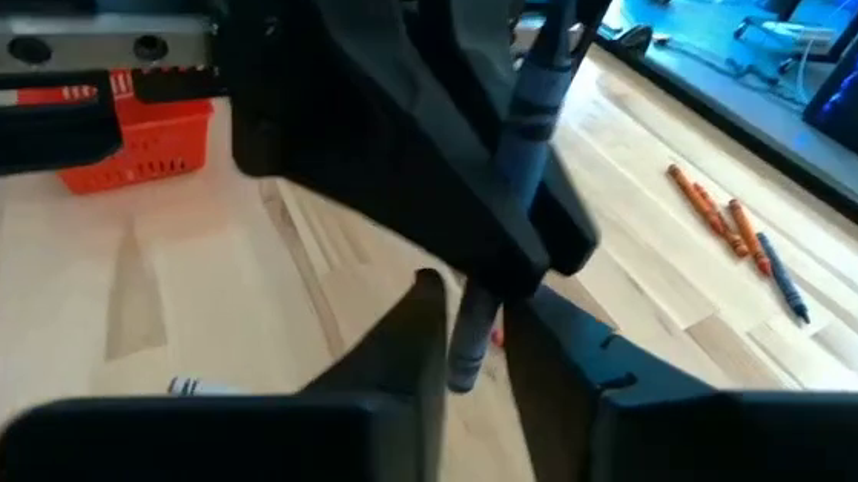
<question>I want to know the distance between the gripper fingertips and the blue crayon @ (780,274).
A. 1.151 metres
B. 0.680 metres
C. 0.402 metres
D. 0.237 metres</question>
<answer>C. 0.402 metres</answer>
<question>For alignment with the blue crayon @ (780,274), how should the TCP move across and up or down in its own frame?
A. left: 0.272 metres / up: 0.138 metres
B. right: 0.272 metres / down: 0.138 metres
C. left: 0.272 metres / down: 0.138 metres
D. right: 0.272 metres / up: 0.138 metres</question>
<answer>B. right: 0.272 metres / down: 0.138 metres</answer>
